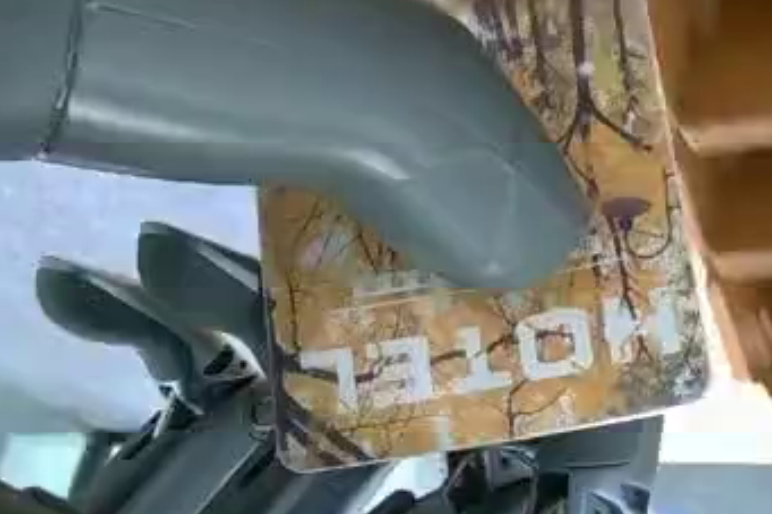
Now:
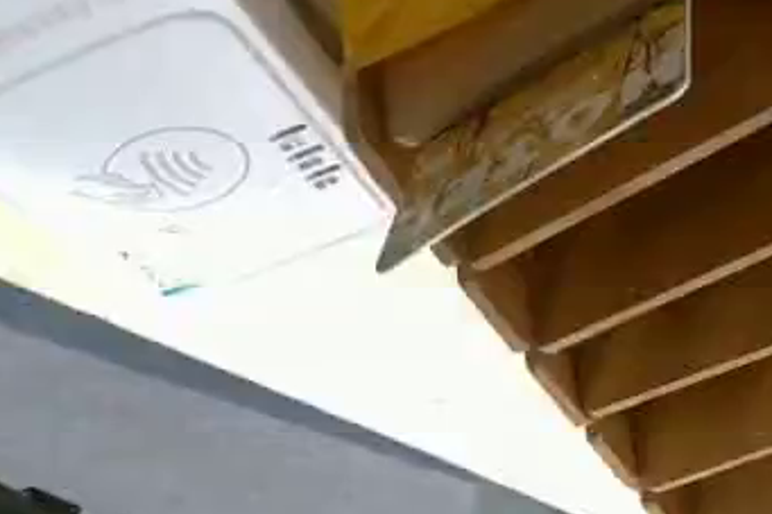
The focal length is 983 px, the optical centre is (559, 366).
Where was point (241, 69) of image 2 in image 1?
out of view
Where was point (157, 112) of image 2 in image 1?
out of view
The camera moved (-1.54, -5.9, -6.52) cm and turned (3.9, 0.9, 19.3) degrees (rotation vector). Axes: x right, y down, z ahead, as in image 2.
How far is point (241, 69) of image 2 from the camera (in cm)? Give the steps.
Match in image 1: out of view, so can't triangulate
Estimated depth ≈ 19.7 cm
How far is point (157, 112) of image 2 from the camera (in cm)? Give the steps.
Match in image 1: out of view, so can't triangulate
Estimated depth ≈ 20.3 cm
